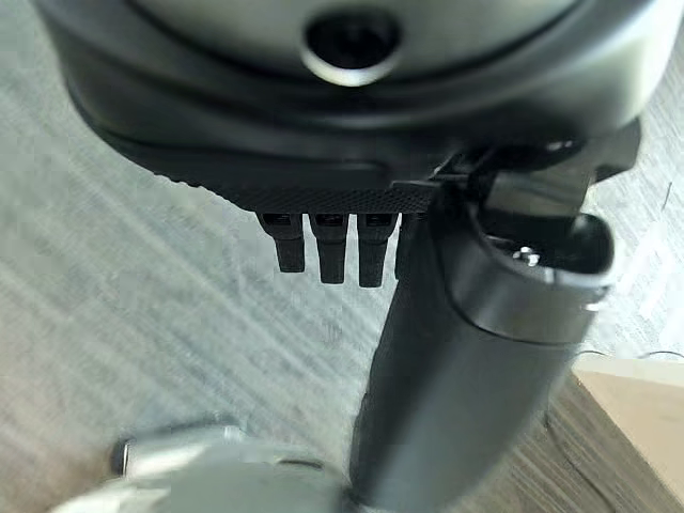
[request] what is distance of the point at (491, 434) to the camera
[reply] 7 centimetres
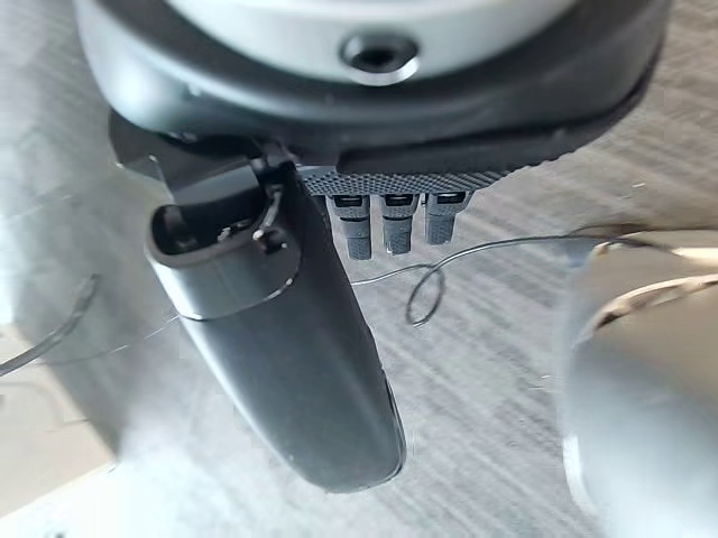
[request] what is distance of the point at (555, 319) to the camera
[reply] 55 centimetres
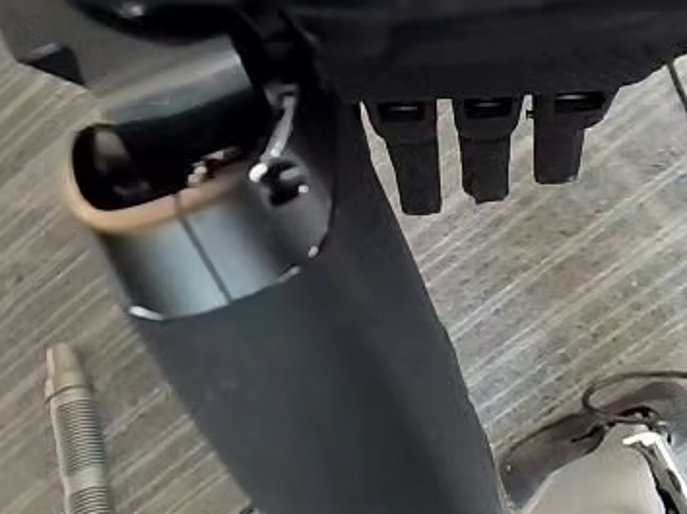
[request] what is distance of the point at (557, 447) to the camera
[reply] 51 centimetres
